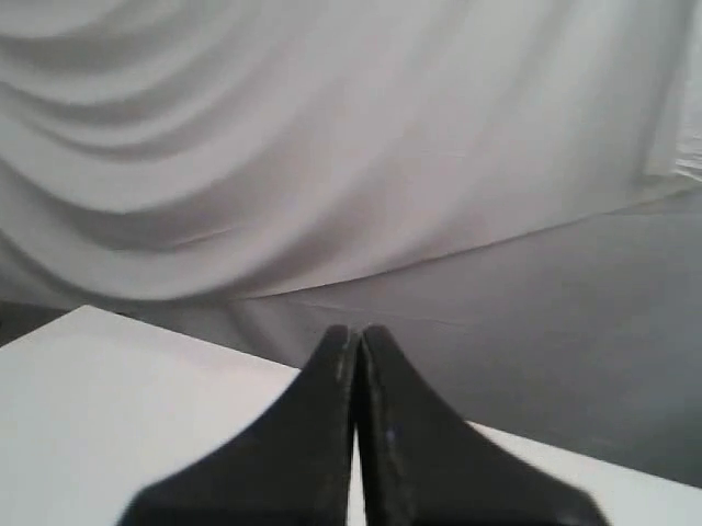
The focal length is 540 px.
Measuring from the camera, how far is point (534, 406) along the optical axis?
1.183 meters

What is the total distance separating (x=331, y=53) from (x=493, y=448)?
1.015m

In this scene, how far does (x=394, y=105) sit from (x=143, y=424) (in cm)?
68.6

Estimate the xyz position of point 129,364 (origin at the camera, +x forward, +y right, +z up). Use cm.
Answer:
(87.8, -35.5, -19.9)

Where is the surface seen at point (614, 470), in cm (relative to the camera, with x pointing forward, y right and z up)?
(63.7, 30.9, -26.8)

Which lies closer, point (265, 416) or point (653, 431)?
point (265, 416)

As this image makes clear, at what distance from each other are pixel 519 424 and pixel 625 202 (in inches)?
22.24

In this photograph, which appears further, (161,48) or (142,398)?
(161,48)

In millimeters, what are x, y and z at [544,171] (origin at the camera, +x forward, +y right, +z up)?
(968, 346, 125)

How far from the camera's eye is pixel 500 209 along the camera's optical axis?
103.3cm

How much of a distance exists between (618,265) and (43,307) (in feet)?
5.337

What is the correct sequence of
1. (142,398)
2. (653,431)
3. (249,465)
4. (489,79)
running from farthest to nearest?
1. (653,431)
2. (489,79)
3. (142,398)
4. (249,465)

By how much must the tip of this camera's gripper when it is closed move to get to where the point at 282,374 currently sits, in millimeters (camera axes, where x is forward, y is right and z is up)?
(712, -106, -171)

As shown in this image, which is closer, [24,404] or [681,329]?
[24,404]

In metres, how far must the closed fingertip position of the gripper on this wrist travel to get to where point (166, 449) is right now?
0.672

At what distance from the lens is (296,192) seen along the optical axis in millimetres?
1178

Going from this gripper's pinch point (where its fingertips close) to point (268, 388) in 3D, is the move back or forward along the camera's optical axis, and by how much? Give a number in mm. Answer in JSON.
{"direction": "forward", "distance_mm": 682}

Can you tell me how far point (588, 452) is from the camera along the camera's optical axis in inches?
45.66

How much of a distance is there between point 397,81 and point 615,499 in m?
0.732

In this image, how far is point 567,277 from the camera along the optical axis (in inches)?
41.05

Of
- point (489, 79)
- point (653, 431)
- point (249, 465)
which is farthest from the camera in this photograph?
point (653, 431)

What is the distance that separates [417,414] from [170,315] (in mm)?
1561

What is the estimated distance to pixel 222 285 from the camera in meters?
1.368

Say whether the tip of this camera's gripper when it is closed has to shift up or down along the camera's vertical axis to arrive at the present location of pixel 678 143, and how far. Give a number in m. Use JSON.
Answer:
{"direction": "up", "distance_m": 0.185}

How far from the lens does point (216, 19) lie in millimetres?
1024

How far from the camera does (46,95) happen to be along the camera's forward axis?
1.254 m

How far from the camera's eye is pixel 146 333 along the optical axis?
0.962 metres
